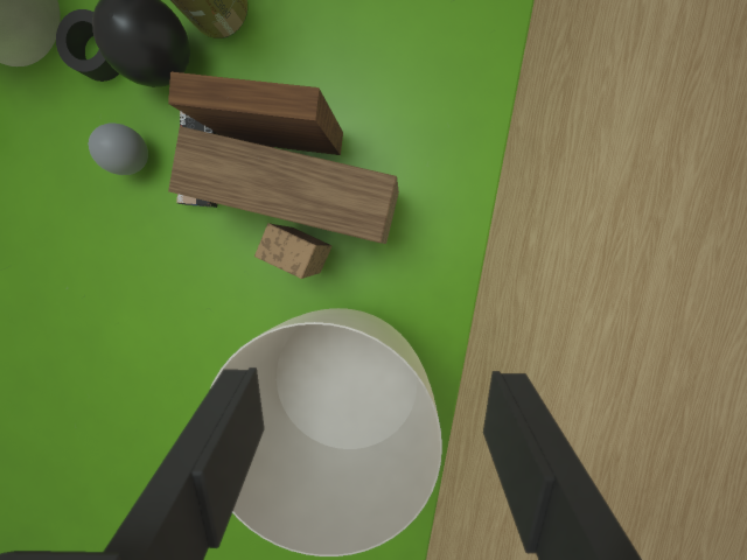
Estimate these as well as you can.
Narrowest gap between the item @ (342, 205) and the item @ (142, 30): 6.3 cm
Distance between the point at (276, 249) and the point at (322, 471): 19.6 cm
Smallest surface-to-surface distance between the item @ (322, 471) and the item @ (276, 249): 2.6 cm
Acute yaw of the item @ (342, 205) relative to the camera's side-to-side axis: 14°
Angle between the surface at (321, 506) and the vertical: 3°
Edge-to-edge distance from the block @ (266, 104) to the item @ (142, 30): 4.5 cm
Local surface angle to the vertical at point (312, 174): 90°
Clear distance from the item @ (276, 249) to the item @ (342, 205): 0.5 cm
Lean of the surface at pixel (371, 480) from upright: 7°
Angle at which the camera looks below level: 83°
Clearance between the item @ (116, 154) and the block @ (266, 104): 7.1 cm
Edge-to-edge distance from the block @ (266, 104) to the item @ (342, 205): 0.9 cm
